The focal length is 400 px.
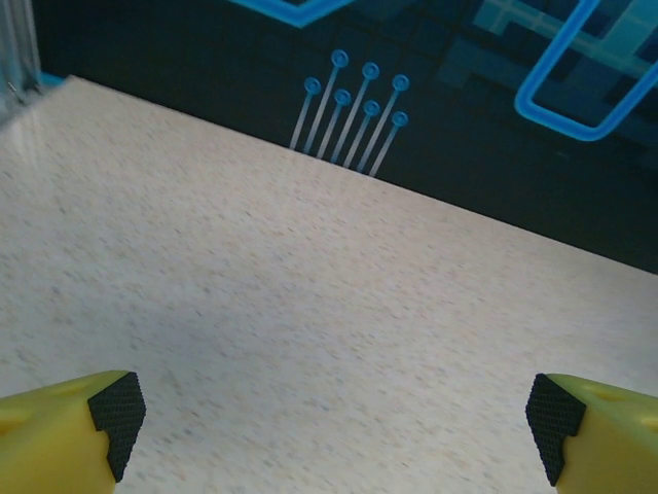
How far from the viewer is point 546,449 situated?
0.085 metres

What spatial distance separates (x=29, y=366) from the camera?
24.3 cm

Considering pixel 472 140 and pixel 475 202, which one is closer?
pixel 472 140

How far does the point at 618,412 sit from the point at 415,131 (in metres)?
0.459

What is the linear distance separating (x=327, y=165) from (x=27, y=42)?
35.9cm

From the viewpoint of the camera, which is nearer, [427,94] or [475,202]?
[427,94]

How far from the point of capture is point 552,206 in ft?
1.821

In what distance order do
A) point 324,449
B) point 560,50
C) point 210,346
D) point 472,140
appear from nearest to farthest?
point 324,449 → point 210,346 → point 560,50 → point 472,140

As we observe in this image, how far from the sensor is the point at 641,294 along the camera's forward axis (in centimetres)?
56.6

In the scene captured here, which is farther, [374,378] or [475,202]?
[475,202]

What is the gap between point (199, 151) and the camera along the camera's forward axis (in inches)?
17.50

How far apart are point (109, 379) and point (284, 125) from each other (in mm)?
447

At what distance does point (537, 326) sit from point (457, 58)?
0.306 meters

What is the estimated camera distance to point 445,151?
1.666 ft

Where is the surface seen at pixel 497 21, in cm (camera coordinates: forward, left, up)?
(40.6, -17.3, 23.1)

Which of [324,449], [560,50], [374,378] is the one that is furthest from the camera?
[560,50]

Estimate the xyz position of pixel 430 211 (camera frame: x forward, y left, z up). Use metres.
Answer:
(0.524, -0.133, 0.046)

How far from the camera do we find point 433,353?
360 mm

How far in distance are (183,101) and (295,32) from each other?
0.525 ft

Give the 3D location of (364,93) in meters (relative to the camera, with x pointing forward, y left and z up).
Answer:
(0.463, -0.041, 0.177)

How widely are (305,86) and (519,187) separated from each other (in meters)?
0.312

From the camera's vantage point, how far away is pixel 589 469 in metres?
0.071

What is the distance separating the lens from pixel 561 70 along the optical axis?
1.429ft
